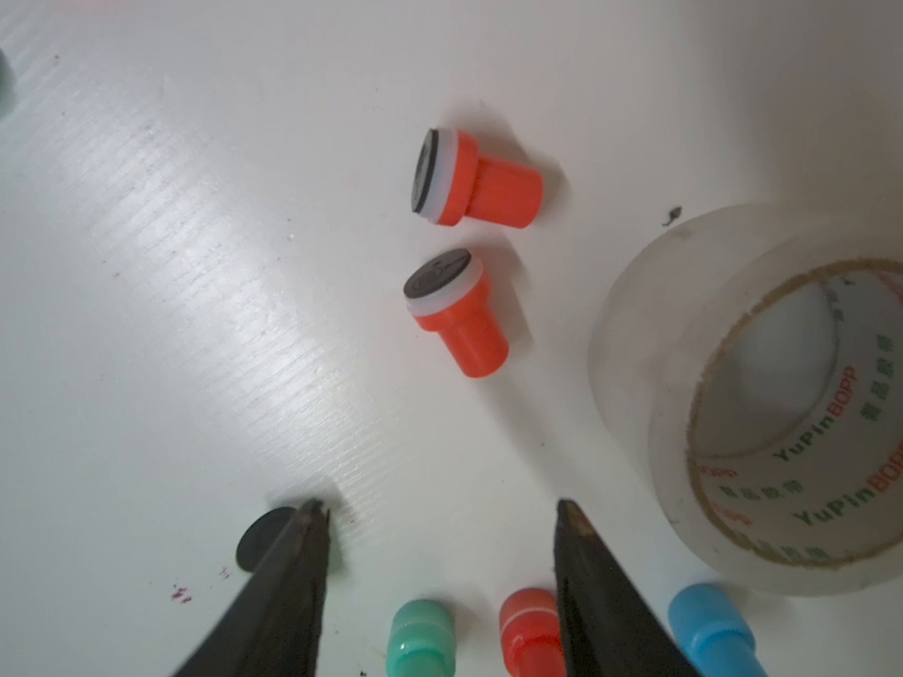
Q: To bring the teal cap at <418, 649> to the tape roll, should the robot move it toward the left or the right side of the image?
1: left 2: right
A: 2
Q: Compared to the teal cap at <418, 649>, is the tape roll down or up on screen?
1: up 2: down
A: 1
